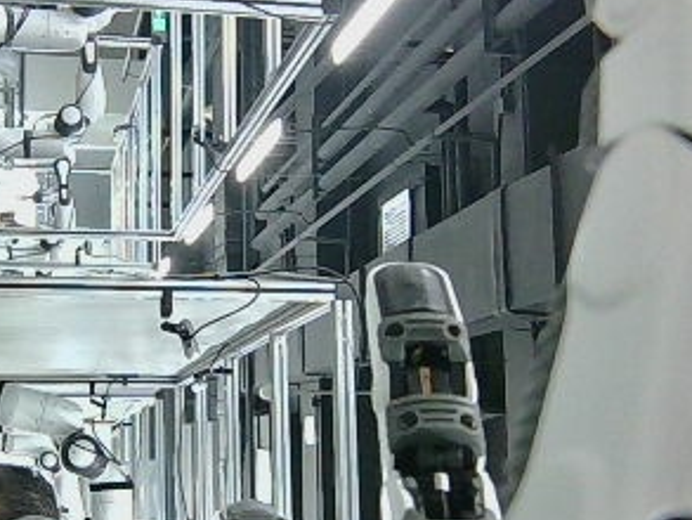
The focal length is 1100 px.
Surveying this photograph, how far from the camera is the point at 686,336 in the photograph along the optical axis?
0.08m

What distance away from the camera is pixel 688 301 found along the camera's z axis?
8.3 cm

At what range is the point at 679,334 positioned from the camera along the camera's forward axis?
8.2 cm

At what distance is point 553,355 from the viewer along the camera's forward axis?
3.79 inches

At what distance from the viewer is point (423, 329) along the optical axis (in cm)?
20.2

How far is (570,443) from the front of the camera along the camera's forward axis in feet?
0.28

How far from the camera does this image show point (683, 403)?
8.0cm
